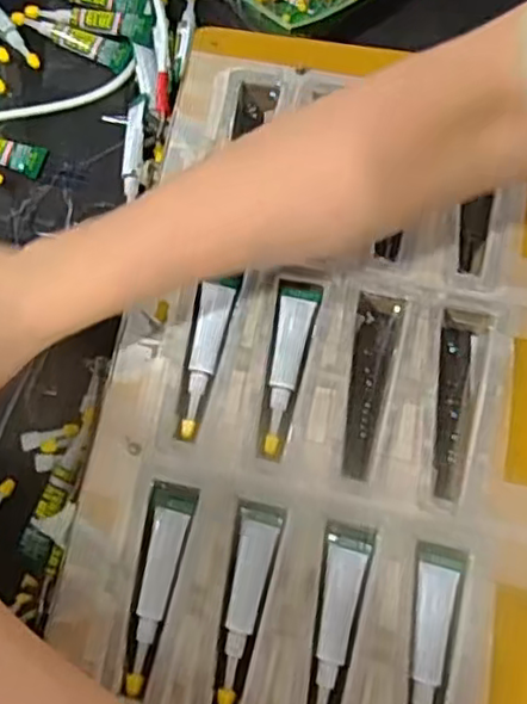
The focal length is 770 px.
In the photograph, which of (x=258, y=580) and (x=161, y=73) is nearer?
(x=258, y=580)

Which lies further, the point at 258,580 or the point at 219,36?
the point at 219,36

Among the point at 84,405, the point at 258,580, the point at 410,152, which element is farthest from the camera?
the point at 84,405

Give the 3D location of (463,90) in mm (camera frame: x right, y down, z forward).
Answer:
(77, -102, 296)

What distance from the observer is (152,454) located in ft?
1.240

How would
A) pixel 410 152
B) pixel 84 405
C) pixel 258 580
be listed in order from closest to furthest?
1. pixel 410 152
2. pixel 258 580
3. pixel 84 405

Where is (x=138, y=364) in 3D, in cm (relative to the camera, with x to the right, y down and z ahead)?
(-6.3, 0.6, 38.7)

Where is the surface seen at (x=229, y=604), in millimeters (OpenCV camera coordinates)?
(-17, 112, 366)

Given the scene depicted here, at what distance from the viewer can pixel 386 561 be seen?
0.371m

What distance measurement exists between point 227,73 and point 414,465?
0.767 ft

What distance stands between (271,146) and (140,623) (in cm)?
22.1

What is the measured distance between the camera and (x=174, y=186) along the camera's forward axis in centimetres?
33.7

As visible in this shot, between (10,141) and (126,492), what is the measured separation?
0.737ft

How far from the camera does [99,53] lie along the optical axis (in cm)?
46.0

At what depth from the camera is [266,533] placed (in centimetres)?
37.8

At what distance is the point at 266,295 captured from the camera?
0.395 meters

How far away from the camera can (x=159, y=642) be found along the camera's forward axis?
1.188 ft

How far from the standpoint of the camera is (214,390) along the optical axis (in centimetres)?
38.5

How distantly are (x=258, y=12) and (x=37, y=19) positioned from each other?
0.488 ft

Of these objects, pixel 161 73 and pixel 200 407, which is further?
pixel 161 73

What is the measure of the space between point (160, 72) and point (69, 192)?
9.3 cm

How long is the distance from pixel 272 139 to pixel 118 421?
0.157 m

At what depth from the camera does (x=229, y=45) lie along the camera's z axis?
0.431 metres
